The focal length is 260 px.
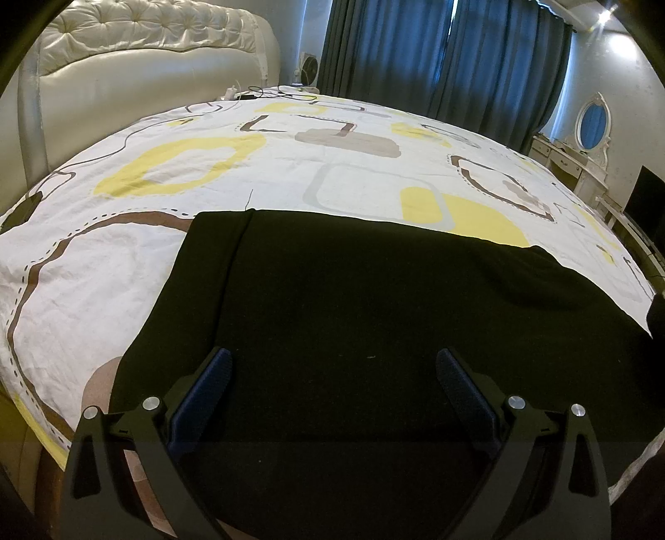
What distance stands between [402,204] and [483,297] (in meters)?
0.153

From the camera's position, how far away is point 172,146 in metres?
0.349

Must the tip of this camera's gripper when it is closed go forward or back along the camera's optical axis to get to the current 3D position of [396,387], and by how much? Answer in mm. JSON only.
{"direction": "back", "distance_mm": 24}

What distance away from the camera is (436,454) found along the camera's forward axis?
0.259 ft

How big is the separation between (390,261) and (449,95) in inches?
120.63

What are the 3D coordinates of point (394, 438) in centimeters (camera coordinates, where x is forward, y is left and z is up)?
(8.8, -2.5, -6.6)

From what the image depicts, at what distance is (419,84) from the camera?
6.824 feet

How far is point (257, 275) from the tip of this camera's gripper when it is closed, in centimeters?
5.5

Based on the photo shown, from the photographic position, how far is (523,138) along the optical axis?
2.136 m

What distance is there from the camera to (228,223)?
157mm

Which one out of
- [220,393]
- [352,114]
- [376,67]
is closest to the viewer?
[220,393]

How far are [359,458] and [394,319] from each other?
73mm

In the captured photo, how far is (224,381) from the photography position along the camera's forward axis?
3.69 inches

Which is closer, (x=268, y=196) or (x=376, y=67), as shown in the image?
(x=268, y=196)

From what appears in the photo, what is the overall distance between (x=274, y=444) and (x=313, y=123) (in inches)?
24.78

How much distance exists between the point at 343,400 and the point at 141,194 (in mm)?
296

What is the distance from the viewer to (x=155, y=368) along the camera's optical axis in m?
0.092

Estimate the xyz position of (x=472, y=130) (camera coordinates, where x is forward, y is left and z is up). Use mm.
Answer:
(2286, -1618, 1721)

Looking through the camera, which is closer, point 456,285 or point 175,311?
point 175,311

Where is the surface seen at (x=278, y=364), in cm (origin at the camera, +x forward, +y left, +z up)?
(10.7, 2.4, -3.8)

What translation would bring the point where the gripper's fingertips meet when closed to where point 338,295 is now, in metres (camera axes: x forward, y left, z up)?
(0.005, -0.003, 0.026)

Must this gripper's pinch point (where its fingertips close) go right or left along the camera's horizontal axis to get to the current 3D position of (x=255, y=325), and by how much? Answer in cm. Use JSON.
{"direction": "left", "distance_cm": 3.7}

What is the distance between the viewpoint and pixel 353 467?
76 millimetres

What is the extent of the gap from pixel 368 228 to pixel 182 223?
156mm

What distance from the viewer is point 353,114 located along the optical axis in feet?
2.385

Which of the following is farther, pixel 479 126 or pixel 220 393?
pixel 479 126

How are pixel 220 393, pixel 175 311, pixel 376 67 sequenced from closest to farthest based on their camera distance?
pixel 220 393, pixel 175 311, pixel 376 67
